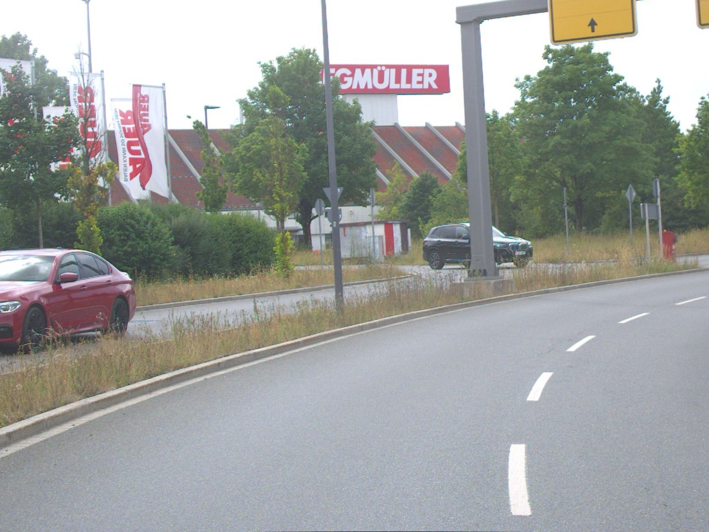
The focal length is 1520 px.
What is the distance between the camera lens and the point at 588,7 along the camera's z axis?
111 ft

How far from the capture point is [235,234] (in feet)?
170

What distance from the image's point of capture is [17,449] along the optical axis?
1112 cm

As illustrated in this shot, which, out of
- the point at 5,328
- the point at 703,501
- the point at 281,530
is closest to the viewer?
the point at 281,530

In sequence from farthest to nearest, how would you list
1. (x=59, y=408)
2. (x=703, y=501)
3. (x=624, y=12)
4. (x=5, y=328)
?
(x=624, y=12) → (x=5, y=328) → (x=59, y=408) → (x=703, y=501)

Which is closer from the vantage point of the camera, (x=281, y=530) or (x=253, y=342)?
(x=281, y=530)

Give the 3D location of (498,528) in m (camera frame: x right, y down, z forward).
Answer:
(0.78, 1.41, 8.18)

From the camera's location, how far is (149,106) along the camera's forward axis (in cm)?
5510

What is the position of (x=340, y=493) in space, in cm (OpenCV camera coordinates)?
(-9, 137, 922)

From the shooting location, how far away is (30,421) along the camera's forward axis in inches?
488

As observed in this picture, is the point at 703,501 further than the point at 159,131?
No

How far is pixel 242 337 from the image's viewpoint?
19940 mm

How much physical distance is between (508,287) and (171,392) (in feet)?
66.2

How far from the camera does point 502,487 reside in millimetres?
9456

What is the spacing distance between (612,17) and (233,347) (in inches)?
660

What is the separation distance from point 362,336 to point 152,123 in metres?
38.2

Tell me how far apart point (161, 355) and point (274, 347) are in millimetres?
2814

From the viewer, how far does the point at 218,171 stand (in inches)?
2289

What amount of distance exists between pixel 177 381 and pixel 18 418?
3349mm

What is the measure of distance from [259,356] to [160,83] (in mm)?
38174

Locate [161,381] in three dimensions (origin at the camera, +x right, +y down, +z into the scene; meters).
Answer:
(-1.95, 1.16, 15.38)

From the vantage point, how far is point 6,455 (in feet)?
35.4

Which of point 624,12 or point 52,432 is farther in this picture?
point 624,12
